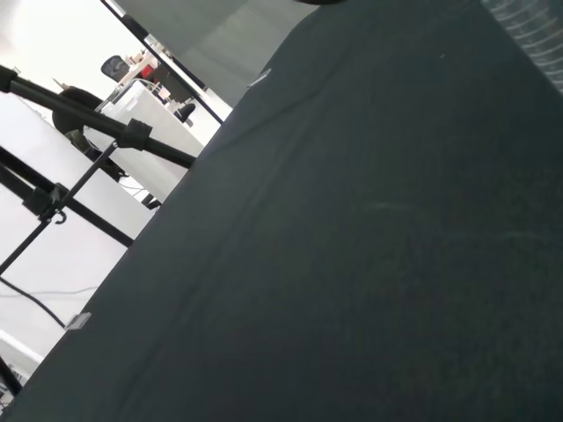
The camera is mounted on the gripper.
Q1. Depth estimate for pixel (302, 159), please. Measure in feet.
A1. 1.4 feet.

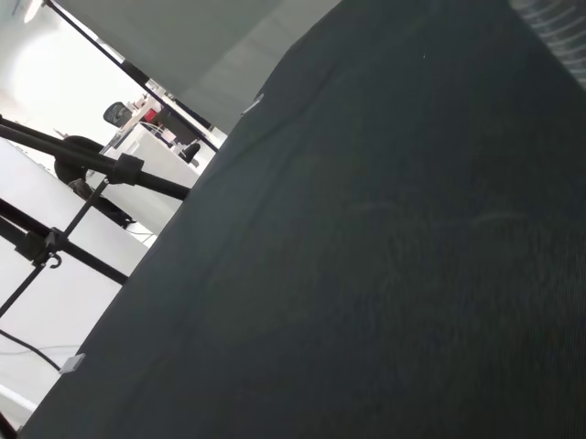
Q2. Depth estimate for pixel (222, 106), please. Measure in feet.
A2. 8.1 feet.

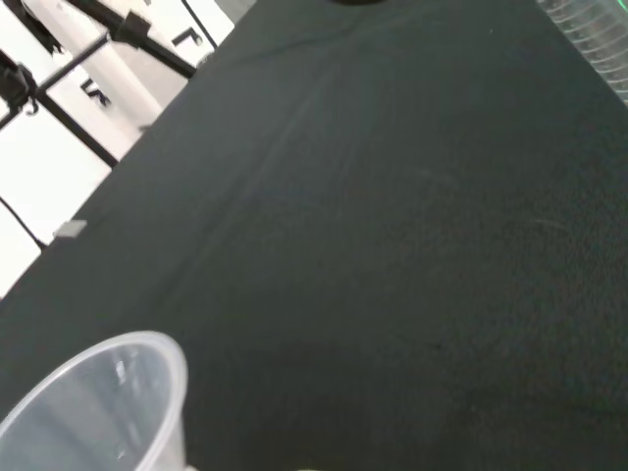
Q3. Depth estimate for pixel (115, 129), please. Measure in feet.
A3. 9.8 feet.

